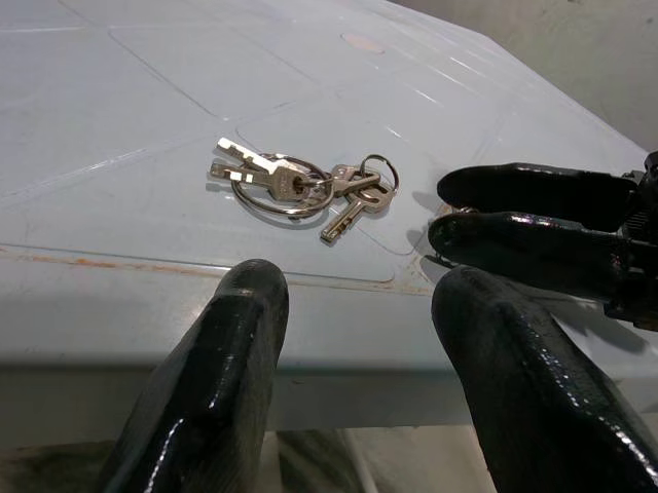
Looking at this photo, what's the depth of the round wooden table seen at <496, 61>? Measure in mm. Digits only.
No round wooden table in view

Estimate how far from the lens point <348, 67> is. Measure in mm. Digits only.
349

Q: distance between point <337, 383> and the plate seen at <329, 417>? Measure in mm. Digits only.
Not in the image

